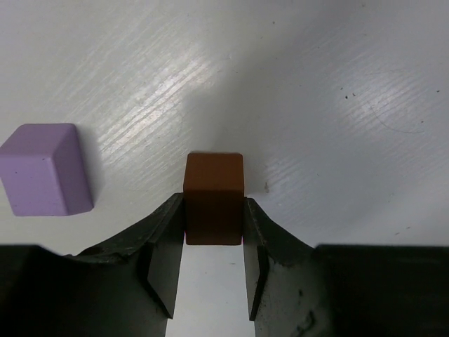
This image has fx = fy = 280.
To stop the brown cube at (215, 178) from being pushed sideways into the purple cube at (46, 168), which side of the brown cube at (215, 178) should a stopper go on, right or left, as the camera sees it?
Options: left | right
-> left
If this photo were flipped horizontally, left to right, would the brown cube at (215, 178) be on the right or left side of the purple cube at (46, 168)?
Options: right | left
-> left
